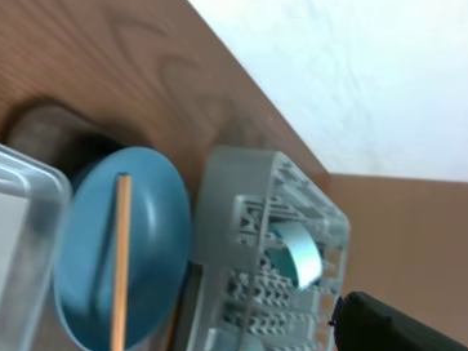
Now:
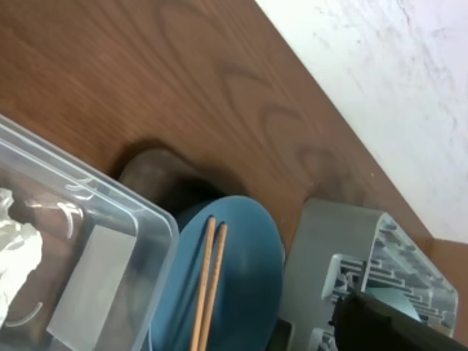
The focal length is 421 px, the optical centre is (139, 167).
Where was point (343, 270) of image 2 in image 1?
[248, 210]
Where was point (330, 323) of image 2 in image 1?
[237, 259]
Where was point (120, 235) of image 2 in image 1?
[14, 199]
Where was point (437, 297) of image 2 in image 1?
[331, 224]
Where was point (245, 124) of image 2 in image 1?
[143, 75]
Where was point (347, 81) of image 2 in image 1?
[240, 28]
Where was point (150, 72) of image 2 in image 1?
[33, 24]
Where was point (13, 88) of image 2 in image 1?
out of view
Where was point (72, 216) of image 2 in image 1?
out of view
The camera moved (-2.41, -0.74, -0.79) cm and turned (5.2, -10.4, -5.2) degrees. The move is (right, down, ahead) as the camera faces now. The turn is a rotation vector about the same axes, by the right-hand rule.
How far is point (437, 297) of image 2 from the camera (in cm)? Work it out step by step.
Match in image 1: (331, 224)
Lens distortion: small
Corrected for the turn = (331, 224) rotated by (-5.2, 10.4, 5.2) degrees = (429, 295)
Shift in x = 429 - 437 = -8 px, too small to triangulate
Depth by eye ≈ 78.4 cm
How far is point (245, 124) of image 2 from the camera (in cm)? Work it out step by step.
Match in image 1: (143, 75)
Lens distortion: small
Corrected for the turn = (143, 75) rotated by (-5.2, 10.4, 5.2) degrees = (226, 117)
Shift in x = 226 - 245 = -19 px
Pixels from centre = 226 - 139 = 87 px
Depth = (focal length * move right - pixels from centre * move ahead) / shift = (421 * (-2.41) - 87 * (-0.79)) / (-19) = (-1014.61 - (-68.73)) / (-19) = -945.88 / (-19) = 49.8 cm
